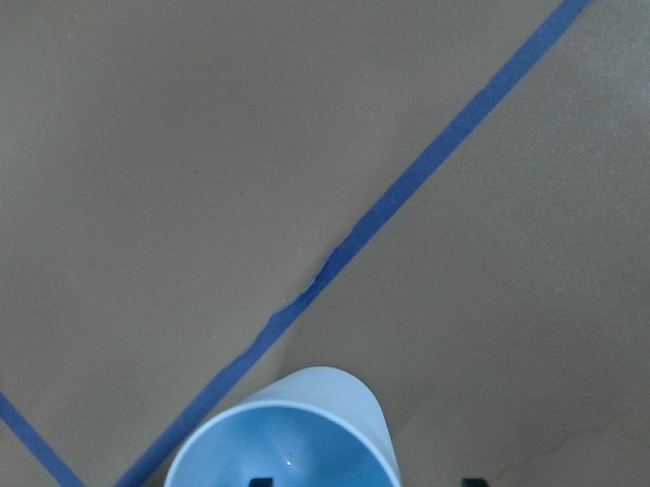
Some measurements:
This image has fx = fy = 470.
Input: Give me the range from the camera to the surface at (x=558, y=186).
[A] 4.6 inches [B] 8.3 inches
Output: B
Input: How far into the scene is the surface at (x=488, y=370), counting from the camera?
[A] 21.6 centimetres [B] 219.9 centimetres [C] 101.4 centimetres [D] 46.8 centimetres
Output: A
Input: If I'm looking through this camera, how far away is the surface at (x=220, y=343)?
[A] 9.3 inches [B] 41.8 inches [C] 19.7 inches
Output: A
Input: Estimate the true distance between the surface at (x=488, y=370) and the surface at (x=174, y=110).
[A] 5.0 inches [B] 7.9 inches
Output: B
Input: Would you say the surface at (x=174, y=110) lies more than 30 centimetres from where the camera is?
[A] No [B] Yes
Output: A
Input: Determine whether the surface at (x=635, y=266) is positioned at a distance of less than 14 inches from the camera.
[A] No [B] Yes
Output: B
